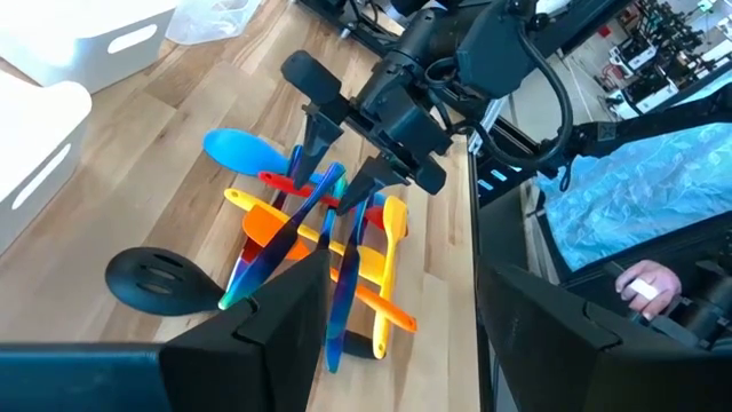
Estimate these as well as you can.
Prompt: Seen by the camera, which item is not farther right, the yellow spoon at (392, 224) or the blue spoon at (235, 148)? Answer in JSON.
Response: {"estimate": "the blue spoon"}

Prompt: Scanning the photo from the right edge inward, does the blue spoon at (235, 148) show up earlier than the yellow spoon at (392, 224)? Answer in JSON.
Response: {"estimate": "no"}

Prompt: If the gripper's shell got scuffed by the dark slotted spoon at (154, 278), which side, right or left in the camera's view, would the scuff most likely be on? Answer in JSON.
Response: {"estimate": "left"}

